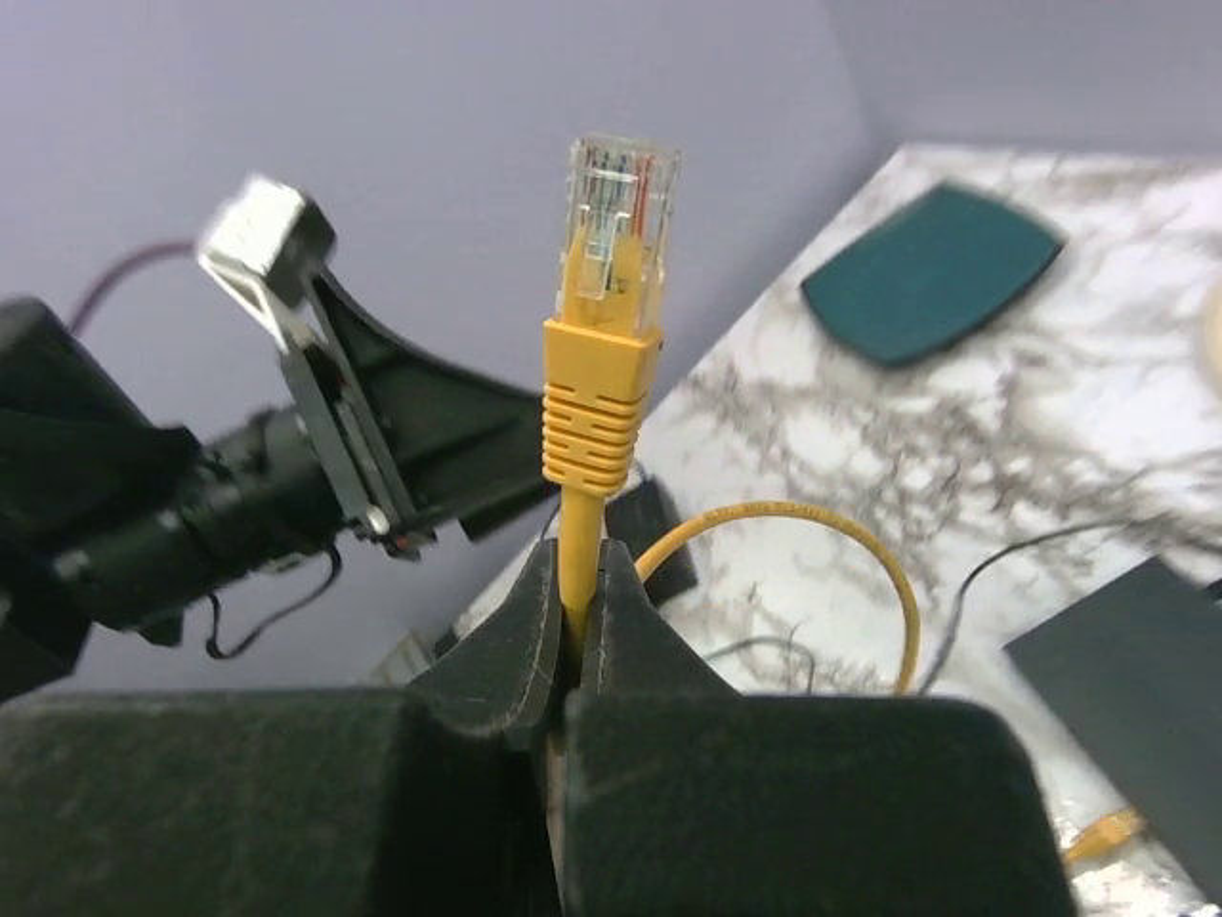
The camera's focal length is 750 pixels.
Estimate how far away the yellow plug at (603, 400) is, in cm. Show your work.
Real size ≈ 1.3 cm
Edge pixels: (546, 392), (644, 407)
Size in the image = √((644 − 546)² + (407 − 392)²) = 99 px
Distance from the camera = focal length × real size ÷ size in the image = 750 × 1.3 ÷ 99 = 9.8 cm
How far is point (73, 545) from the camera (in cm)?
26.6
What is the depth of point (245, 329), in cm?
58.4
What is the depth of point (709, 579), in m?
0.607
